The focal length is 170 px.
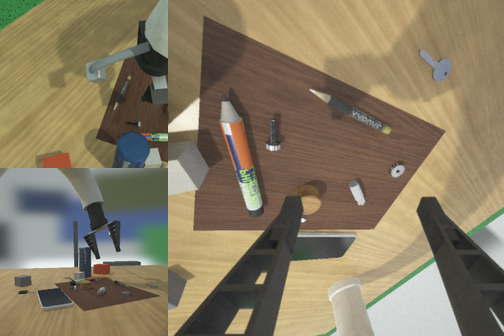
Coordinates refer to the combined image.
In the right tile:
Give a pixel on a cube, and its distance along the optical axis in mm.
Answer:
(169, 169), 145 mm

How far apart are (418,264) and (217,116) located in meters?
0.667

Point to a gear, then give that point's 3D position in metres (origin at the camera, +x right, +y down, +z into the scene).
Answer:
(396,170), at (0.093, 0.002, 0.249)

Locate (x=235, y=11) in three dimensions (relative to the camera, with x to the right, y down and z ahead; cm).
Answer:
(-6.9, -11.0, 12.3)

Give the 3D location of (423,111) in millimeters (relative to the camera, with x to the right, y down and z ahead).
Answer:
(115, -73, 210)

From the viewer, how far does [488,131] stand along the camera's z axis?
0.264 meters

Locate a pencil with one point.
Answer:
(352, 111)

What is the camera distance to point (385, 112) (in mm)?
197

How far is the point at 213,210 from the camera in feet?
0.721

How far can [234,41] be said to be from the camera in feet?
0.434

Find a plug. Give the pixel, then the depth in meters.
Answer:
(357, 192), 0.247 meters

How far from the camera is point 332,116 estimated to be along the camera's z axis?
0.185 m

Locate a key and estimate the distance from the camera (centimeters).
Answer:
(437,66), 17.6 centimeters

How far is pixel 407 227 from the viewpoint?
38.4cm

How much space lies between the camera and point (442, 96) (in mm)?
204

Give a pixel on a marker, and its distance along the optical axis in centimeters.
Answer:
(241, 157), 17.0 centimeters

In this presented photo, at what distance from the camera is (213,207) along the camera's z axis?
0.217 meters

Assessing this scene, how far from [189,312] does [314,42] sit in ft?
1.567
